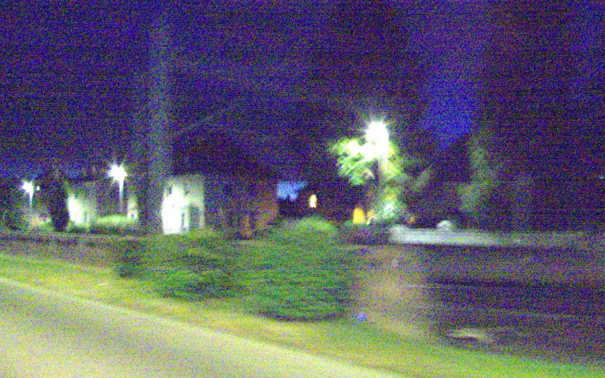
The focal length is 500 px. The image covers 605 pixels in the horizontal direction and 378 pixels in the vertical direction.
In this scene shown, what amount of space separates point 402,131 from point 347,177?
160 inches

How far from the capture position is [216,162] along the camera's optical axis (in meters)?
47.5

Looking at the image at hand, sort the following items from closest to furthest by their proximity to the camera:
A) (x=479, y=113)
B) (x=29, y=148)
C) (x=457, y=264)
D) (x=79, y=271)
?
1. (x=79, y=271)
2. (x=457, y=264)
3. (x=479, y=113)
4. (x=29, y=148)

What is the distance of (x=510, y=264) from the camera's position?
1367 cm

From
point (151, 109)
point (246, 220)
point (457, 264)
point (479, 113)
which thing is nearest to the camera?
point (151, 109)

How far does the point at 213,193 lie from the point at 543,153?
31810mm

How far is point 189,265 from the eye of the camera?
8.48m

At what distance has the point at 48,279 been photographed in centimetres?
1222

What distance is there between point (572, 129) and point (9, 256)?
888 inches

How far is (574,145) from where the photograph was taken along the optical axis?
733 inches

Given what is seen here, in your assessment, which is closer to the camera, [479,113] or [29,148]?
[479,113]

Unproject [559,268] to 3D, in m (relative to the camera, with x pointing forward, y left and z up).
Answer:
(12.62, -6.96, -2.09)

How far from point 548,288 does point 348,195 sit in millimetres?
16379

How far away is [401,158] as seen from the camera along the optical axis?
27238 mm

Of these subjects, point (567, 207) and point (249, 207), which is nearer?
point (567, 207)

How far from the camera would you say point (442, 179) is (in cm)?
4150

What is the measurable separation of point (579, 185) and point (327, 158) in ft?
43.1

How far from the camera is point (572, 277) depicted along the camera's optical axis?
12.4 m

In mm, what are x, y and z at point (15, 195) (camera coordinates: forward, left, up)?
(51658, 27351, -730)

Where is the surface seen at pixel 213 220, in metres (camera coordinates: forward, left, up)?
(45.52, 7.76, -2.76)

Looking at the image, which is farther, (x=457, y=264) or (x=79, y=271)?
(x=457, y=264)

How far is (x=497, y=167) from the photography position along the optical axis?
2062 centimetres

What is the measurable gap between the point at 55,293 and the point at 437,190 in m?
36.3
